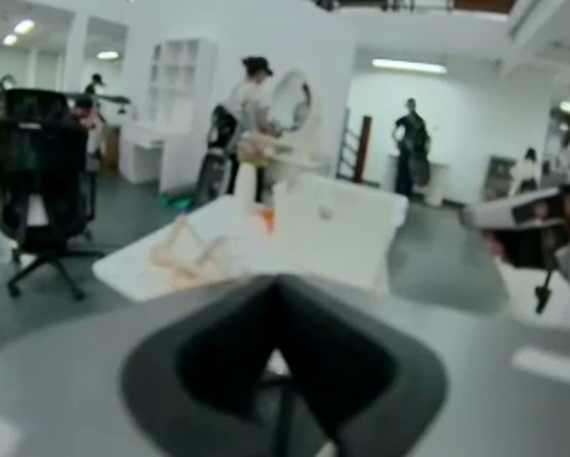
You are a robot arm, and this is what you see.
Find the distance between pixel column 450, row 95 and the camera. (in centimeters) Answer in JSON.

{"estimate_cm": 370.0}

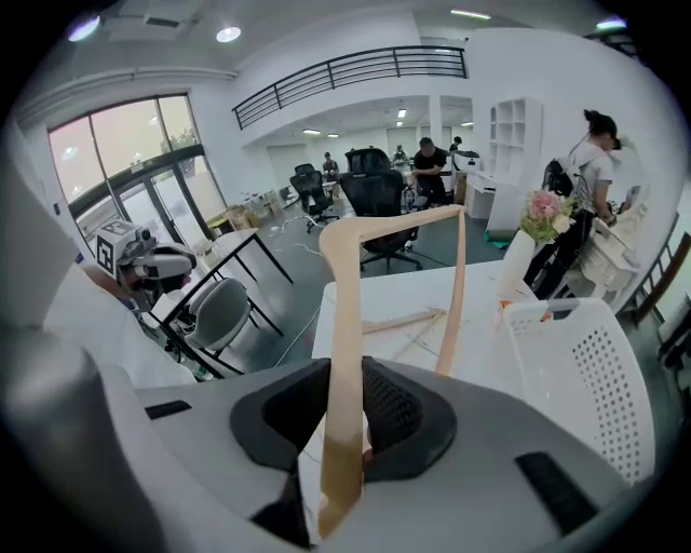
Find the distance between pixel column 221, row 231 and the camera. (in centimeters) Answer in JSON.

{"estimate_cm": 369.1}

